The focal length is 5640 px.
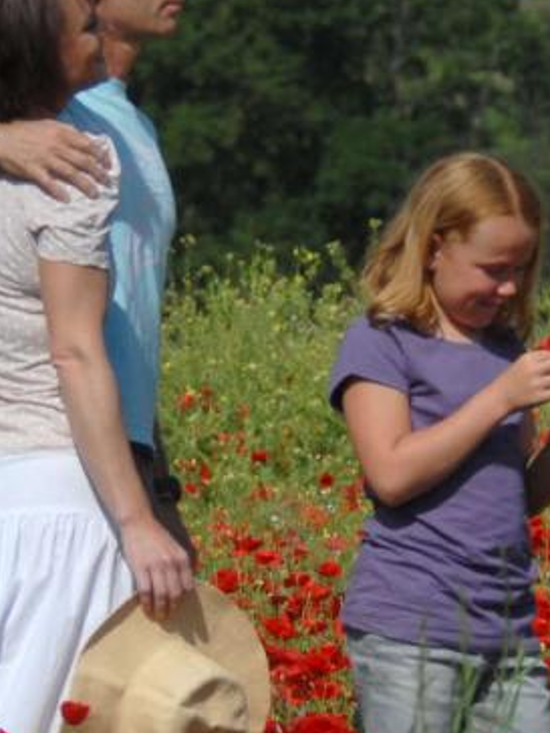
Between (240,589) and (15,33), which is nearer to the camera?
(15,33)

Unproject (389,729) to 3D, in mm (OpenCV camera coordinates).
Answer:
(198, 625, 9692)

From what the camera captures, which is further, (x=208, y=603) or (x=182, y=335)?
(x=182, y=335)

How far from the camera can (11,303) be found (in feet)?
29.3

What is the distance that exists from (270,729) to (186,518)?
7.72m

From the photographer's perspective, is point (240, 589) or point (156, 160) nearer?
point (156, 160)

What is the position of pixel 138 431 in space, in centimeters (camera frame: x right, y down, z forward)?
(-23, 11, 931)

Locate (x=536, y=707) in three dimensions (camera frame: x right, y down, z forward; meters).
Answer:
(0.44, 0.58, 9.52)

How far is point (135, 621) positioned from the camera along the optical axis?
8814 mm

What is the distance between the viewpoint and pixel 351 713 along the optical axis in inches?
452

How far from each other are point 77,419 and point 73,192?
35cm

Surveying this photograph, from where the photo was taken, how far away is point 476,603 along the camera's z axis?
964 cm

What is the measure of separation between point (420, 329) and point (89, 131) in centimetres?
89

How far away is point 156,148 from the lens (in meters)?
9.74

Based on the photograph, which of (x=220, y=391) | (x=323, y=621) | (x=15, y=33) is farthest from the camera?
(x=220, y=391)

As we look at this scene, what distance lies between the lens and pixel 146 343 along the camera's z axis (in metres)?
9.35

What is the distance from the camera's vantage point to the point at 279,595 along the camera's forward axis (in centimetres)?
1351

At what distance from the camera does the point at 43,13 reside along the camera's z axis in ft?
28.6

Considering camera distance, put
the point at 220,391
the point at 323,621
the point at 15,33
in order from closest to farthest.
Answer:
1. the point at 15,33
2. the point at 323,621
3. the point at 220,391

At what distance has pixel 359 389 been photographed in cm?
974

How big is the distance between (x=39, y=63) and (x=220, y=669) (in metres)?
0.99

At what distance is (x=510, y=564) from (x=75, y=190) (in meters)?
1.42

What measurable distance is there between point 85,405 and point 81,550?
1.05ft
